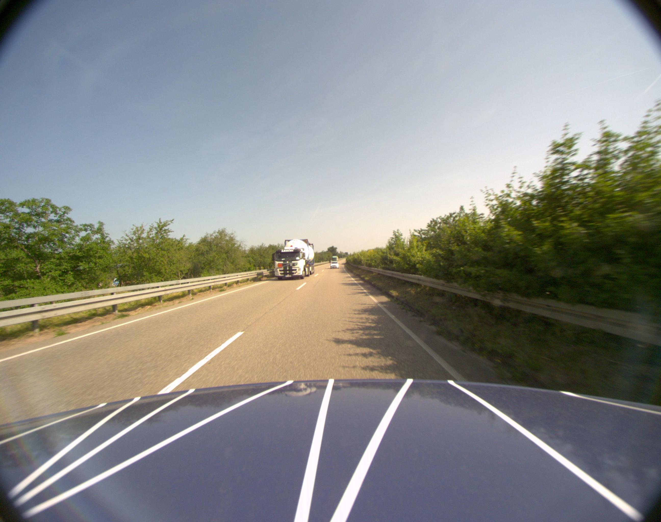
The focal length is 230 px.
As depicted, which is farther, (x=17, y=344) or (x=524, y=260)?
(x=17, y=344)

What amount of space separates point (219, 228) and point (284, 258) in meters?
36.6

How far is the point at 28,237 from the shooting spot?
26486 mm

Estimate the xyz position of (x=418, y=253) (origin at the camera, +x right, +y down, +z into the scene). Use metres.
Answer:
(3.77, -0.45, 10.04)

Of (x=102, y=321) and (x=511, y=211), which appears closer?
(x=511, y=211)

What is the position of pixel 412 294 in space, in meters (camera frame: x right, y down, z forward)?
(3.16, 1.18, 9.05)

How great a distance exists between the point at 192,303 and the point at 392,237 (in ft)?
37.5

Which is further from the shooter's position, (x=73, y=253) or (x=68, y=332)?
(x=73, y=253)

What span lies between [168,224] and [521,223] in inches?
1378

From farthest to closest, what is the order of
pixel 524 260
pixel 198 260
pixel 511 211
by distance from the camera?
pixel 198 260 > pixel 511 211 > pixel 524 260

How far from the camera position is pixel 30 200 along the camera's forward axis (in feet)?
82.8

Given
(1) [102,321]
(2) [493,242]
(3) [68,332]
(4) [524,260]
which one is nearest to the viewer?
(4) [524,260]

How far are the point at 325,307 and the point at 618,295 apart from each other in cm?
704

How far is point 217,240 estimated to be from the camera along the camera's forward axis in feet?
161

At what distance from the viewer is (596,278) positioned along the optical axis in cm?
248

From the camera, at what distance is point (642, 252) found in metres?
2.19

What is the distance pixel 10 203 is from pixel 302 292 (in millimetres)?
32684

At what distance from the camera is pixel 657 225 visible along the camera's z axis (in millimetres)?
2230

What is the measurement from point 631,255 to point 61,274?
42.2 metres

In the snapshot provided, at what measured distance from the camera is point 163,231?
99.0 feet

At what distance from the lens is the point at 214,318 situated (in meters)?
7.25

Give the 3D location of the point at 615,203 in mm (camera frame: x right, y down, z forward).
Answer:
(3548, -752, 2897)

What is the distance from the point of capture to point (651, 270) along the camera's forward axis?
226cm
